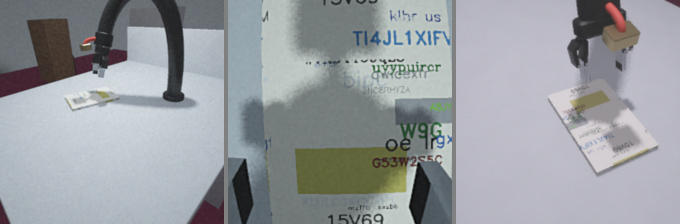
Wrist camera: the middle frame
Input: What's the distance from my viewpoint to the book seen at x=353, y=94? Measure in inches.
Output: Approx. 7.7in
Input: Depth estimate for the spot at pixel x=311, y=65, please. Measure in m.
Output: Approx. 0.195m
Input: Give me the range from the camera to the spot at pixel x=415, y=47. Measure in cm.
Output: Approx. 19.0cm
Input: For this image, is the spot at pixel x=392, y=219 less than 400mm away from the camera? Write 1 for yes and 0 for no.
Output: 1
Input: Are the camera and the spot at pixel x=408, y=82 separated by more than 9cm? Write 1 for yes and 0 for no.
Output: 1
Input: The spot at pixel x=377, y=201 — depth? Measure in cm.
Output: Approx. 19.8cm
